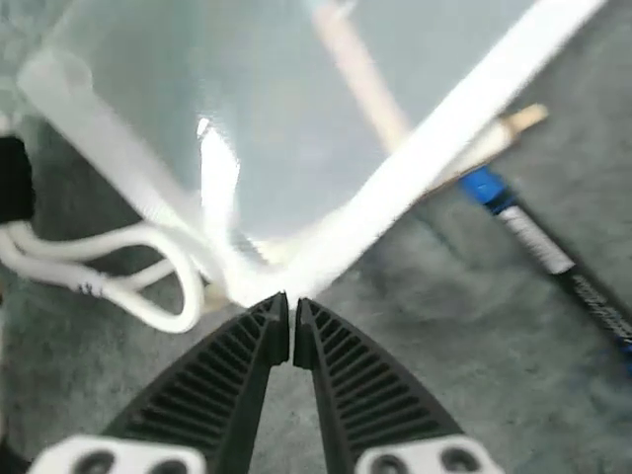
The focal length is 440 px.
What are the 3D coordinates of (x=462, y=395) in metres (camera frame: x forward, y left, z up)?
(0.165, -0.051, -0.058)

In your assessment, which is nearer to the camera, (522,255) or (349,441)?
(349,441)

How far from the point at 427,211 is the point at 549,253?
4.5cm

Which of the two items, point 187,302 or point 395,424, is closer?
point 395,424

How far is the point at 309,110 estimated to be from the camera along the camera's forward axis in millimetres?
166

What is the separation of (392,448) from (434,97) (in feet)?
0.412

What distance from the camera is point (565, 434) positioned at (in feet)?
0.534

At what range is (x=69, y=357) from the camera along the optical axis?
17.6 centimetres

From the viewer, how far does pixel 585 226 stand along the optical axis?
0.160 meters

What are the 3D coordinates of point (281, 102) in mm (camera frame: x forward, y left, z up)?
(166, 16, 51)

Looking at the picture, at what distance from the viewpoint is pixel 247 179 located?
0.552 ft

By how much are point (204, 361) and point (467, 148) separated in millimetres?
108

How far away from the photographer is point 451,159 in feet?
0.507

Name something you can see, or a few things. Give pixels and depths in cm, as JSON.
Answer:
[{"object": "long pencil", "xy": [360, 69], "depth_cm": 16.4}]

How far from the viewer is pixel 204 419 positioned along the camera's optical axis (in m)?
0.085

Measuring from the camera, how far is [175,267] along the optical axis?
0.164m

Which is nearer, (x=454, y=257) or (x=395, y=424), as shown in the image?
(x=395, y=424)
